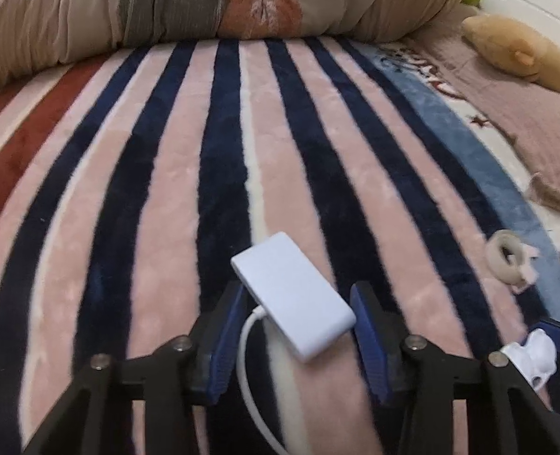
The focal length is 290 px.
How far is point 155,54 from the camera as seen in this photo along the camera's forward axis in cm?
32.9

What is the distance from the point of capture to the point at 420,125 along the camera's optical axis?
0.868 ft

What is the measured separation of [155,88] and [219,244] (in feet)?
0.725

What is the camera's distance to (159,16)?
299 millimetres

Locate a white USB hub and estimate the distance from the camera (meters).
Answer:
(294, 295), 0.112 meters

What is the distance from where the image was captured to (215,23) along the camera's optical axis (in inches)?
13.47

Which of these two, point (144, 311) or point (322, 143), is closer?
point (144, 311)

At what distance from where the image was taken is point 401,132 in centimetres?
24.9

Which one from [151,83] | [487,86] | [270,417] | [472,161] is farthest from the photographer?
[487,86]

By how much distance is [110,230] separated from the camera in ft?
0.494

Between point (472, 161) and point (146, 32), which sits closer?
point (472, 161)

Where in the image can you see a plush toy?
[529,53]

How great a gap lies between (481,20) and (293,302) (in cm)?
49.7

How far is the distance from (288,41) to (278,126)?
0.272 metres

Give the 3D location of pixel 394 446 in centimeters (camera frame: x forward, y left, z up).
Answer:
(9.5, -5.0, -10.1)

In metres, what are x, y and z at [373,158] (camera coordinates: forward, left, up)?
(0.217, -0.075, 0.055)

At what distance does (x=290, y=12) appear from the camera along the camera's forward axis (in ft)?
1.131

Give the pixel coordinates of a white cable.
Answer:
[253,412]

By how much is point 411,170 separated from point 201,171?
0.162 m

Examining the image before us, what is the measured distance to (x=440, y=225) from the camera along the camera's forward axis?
0.180m
